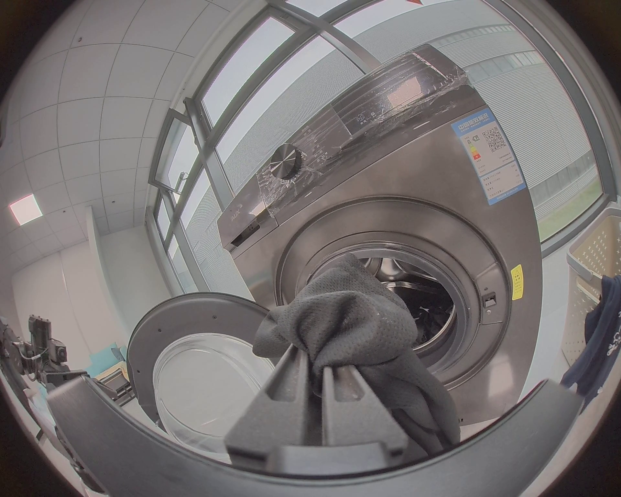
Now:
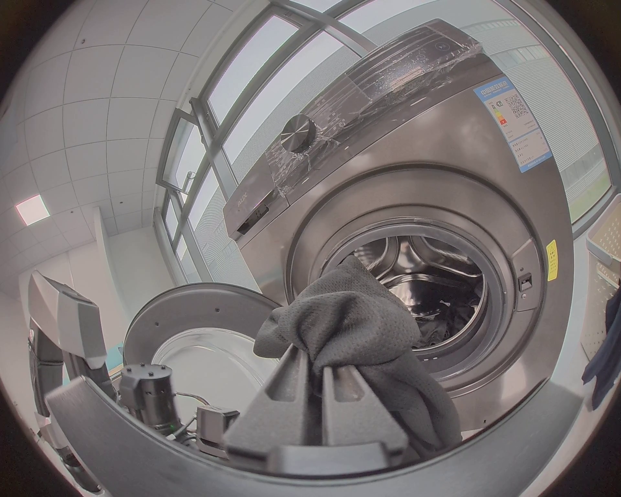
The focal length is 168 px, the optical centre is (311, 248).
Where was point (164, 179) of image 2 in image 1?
[156, 178]
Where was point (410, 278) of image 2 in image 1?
[394, 284]
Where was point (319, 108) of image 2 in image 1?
[305, 138]
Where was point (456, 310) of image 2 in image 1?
[433, 316]
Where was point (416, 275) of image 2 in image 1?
[399, 282]
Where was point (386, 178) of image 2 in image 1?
[362, 208]
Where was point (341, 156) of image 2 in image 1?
[323, 186]
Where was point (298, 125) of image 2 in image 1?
[286, 154]
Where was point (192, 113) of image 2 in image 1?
[186, 114]
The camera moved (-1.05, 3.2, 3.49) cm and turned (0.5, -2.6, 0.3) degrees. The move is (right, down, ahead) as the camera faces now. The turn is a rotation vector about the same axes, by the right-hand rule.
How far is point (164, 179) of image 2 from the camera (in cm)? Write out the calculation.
Match in image 1: (156, 178)
Lens distortion: too large to triangulate
Depth by eye ≈ 214.0 cm
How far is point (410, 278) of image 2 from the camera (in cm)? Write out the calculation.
Match in image 1: (394, 284)
Lens distortion: too large to triangulate
Depth by eye ≈ 47.1 cm
